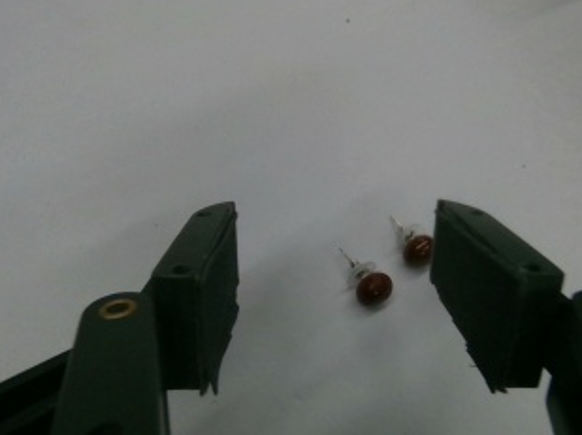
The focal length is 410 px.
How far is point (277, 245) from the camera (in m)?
0.135
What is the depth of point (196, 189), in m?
0.143
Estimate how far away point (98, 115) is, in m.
0.157
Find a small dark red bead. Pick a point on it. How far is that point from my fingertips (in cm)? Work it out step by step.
Where the fingertips would meet: pixel (327, 236), depth ~ 11.4 cm
Small dark red bead: pixel (373, 289), depth ~ 12.1 cm
Forward = object depth - fingertip depth = 12.1 - 11.4 = 0.7 cm
Right of the fingertips ~ 1.5 cm
Down from the fingertips ~ 1.6 cm
Straight-line distance = sqrt(forward**2 + right**2 + down**2) = sqrt(0.7**2 + 1.5**2 + 1.6**2) = 2.3 cm
